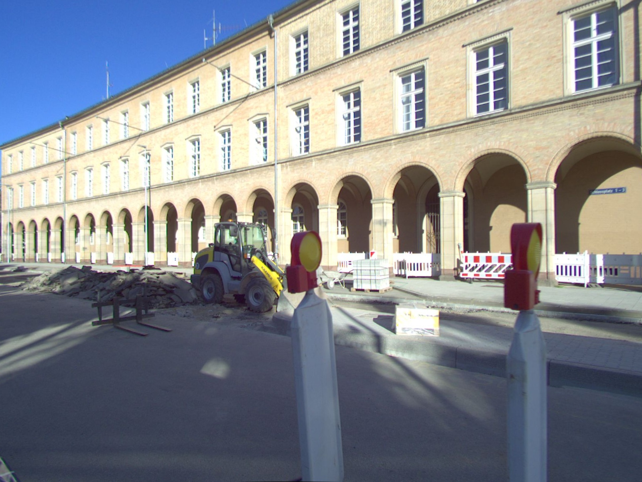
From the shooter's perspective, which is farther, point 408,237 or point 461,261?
point 408,237

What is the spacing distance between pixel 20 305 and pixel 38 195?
37975 millimetres

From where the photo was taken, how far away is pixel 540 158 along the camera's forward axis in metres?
14.0

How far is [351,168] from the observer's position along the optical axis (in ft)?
61.5

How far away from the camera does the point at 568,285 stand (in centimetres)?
1418

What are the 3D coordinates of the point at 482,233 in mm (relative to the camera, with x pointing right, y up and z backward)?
(7074, 310, -18227)

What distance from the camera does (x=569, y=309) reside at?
9.95m

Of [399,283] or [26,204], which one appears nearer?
[399,283]

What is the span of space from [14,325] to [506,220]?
17.3 meters

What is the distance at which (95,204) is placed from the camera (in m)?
34.2

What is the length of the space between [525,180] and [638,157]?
3547 millimetres

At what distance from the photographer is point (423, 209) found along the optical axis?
2002cm

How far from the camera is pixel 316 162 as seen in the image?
2001 centimetres

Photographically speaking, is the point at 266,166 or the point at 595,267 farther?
the point at 266,166

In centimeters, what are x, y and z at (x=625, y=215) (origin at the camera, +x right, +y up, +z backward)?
(1080, 89, -1512)

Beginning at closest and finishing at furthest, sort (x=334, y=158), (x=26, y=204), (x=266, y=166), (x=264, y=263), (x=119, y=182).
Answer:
(x=264, y=263) < (x=334, y=158) < (x=266, y=166) < (x=119, y=182) < (x=26, y=204)

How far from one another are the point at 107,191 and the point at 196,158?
11.0 m

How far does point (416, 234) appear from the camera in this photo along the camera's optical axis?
65.9 feet

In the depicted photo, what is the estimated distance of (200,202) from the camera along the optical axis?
2568cm

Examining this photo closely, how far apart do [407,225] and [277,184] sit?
7093 mm

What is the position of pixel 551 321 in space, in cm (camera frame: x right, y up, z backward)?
(497, -171, -909)

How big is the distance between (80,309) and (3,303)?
3.67 m

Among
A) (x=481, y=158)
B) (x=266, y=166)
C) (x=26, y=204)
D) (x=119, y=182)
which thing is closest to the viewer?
(x=481, y=158)
